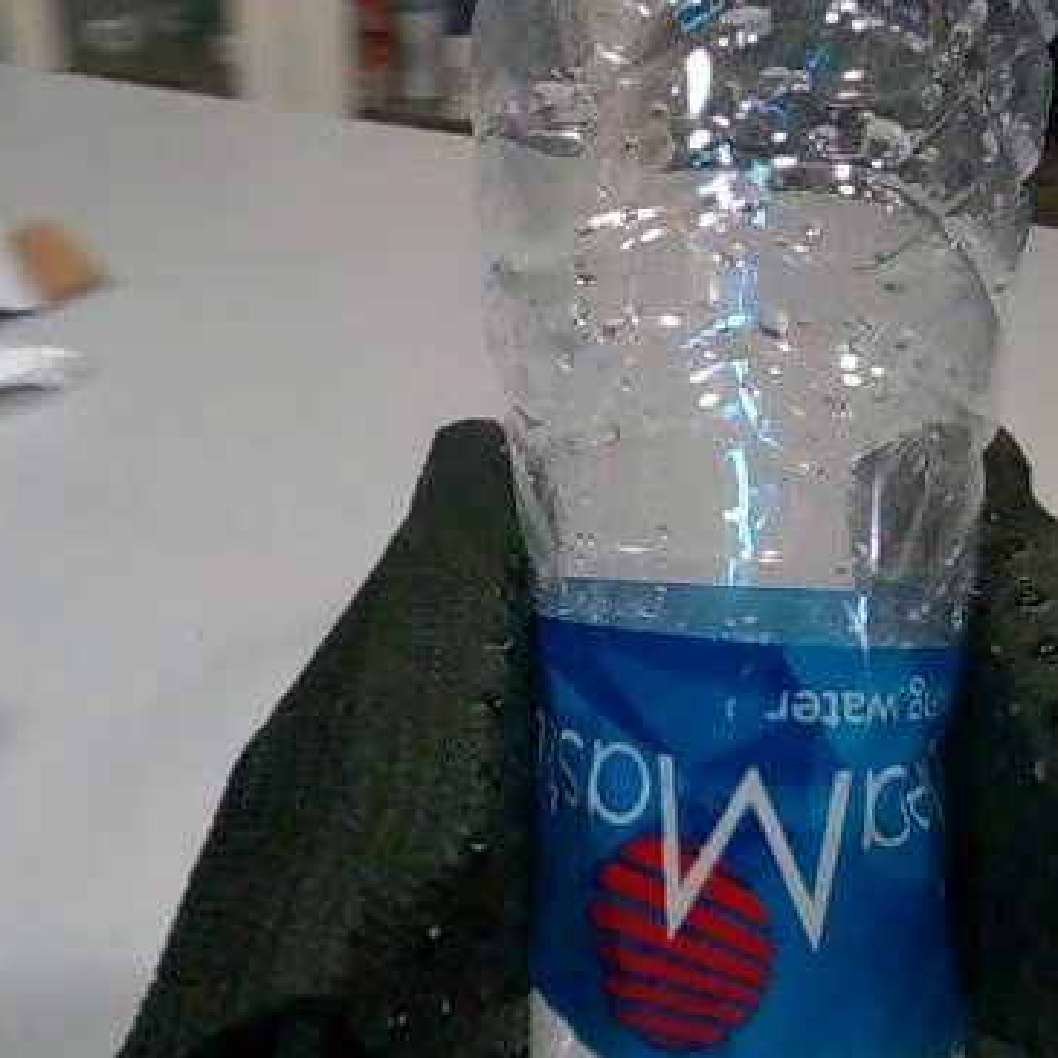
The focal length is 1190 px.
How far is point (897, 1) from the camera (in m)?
0.078
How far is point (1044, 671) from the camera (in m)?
0.065
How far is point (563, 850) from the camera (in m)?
0.067
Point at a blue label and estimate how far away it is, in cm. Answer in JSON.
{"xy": [740, 795], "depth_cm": 6.3}
